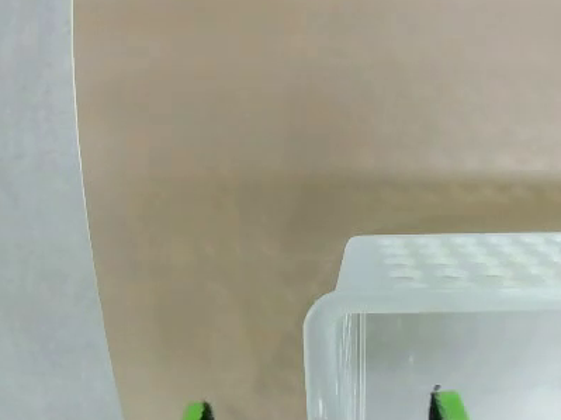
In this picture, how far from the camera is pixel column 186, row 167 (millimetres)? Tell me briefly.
The range from the camera to pixel column 186, row 167 is 173 millimetres.
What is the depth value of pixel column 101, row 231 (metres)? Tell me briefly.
In this image, the depth of pixel column 101, row 231 is roughly 0.182 metres.
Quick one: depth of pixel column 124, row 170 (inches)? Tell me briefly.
From where the picture was taken, pixel column 124, row 170 is about 6.9 inches away.
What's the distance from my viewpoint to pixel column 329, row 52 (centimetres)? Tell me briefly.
Along the camera's viewing axis, pixel column 329, row 52 is 15.9 centimetres out.
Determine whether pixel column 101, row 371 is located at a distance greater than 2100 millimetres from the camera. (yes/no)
No
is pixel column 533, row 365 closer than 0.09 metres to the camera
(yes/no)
No
